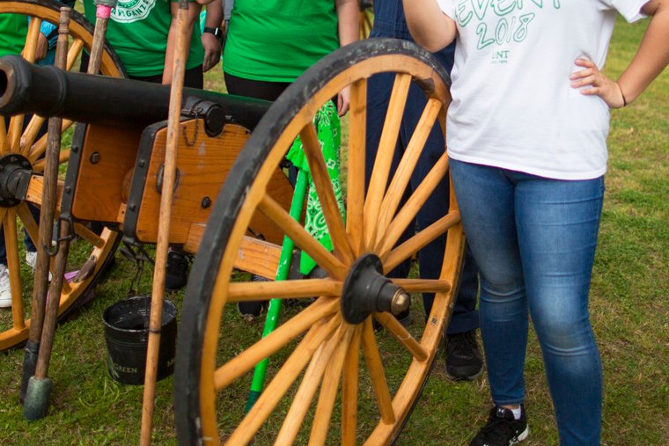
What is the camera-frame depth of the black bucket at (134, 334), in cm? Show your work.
Opposite edges: (140, 296), (140, 385)
True size parallel to the image plane ~ 31.6 cm
Apparent size = 385 - 296 = 89 px
Focal length ~ 800 px
Distance = focal length * true size / apparent size = 800 * 31.6 / 89 = 284.0 cm
